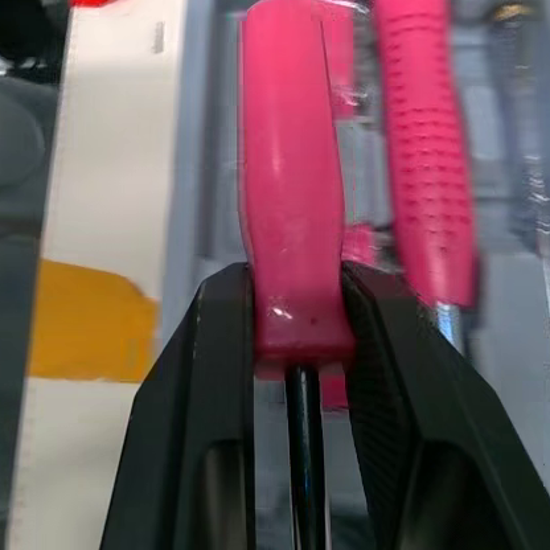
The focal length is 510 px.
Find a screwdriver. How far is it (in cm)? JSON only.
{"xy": [516, 24], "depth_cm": 15.0}
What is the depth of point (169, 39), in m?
0.172
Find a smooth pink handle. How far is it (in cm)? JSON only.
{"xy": [427, 159], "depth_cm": 13.3}
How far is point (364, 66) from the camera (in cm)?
15.2
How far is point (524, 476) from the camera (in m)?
0.056
